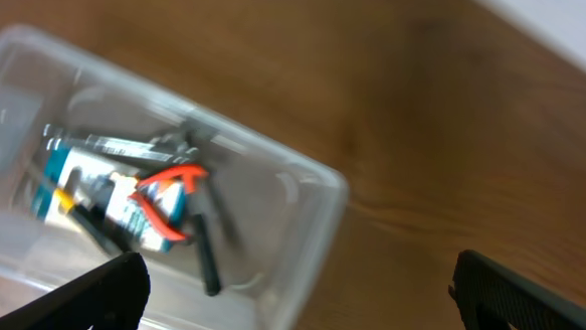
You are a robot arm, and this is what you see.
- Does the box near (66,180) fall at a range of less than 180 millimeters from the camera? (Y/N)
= N
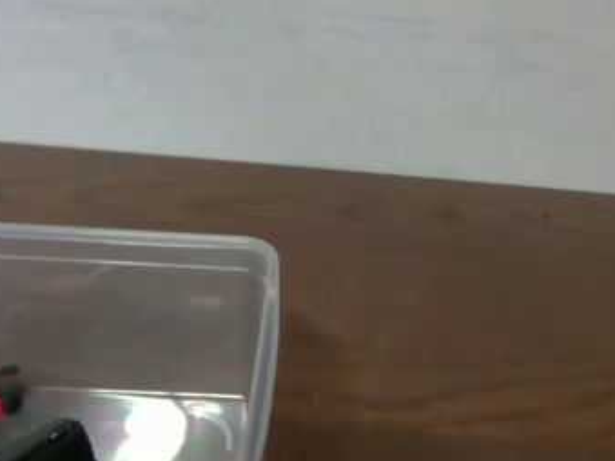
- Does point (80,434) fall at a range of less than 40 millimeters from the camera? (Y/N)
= N
